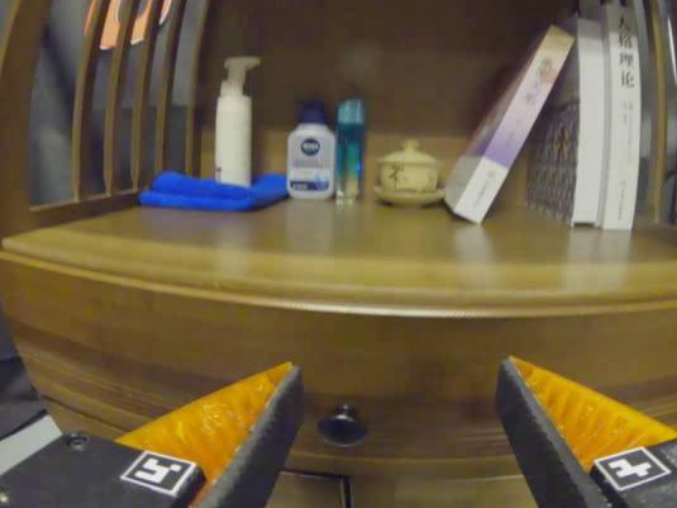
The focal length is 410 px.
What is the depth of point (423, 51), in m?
0.508
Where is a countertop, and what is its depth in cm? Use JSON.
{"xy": [385, 259], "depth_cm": 25.2}
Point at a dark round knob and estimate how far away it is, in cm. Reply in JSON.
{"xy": [342, 426], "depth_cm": 18.5}
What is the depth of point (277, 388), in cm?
12.3
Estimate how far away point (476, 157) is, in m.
0.413
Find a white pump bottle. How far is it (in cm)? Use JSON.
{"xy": [236, 122], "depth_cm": 45.4}
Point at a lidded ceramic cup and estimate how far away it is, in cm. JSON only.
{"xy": [410, 170], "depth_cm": 45.8}
